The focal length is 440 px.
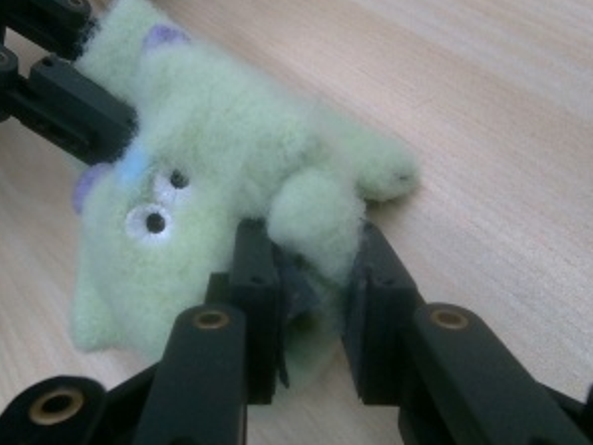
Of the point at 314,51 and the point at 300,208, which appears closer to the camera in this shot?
the point at 300,208

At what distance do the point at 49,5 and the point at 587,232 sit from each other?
6.71 inches

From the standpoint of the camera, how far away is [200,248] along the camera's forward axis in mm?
89

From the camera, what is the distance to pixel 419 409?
69 millimetres

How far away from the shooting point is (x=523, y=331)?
11.0cm

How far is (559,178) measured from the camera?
119 millimetres

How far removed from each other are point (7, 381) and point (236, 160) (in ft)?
0.42

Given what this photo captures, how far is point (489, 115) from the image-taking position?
13.0 centimetres

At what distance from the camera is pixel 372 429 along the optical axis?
111 millimetres

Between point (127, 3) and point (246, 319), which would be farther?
point (127, 3)

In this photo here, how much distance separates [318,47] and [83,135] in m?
0.09

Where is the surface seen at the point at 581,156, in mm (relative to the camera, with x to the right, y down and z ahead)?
(74, -17, 119)

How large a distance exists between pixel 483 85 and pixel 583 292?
2.51 inches

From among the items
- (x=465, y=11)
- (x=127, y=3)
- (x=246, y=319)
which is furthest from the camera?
(x=465, y=11)

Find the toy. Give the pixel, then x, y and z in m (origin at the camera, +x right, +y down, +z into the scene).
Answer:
(220, 150), at (-0.016, -0.015, 0.089)

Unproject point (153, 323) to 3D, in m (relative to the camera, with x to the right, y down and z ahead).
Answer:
(-0.029, 0.020, 0.087)

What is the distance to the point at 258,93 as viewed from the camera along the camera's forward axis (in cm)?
9.1

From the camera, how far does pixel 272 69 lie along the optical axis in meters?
0.16
